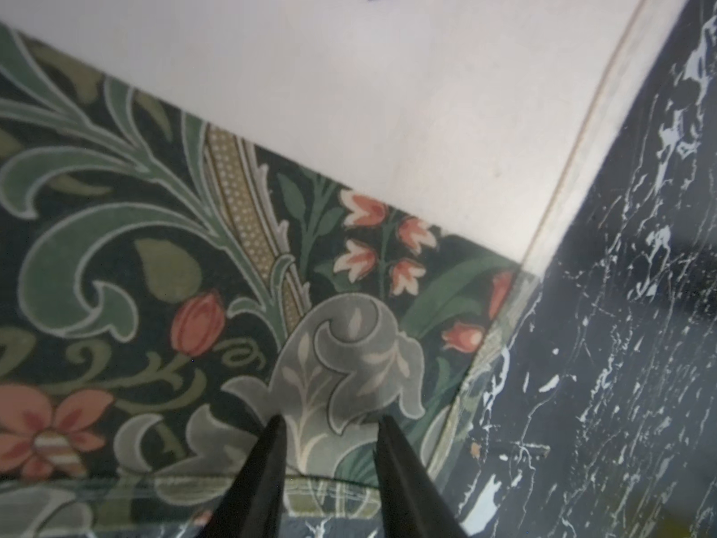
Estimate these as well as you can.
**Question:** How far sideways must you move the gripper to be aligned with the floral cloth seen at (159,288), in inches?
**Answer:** left by 1.7

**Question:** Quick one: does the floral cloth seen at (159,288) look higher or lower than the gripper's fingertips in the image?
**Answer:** higher

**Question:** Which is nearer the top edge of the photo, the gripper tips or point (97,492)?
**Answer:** the gripper tips

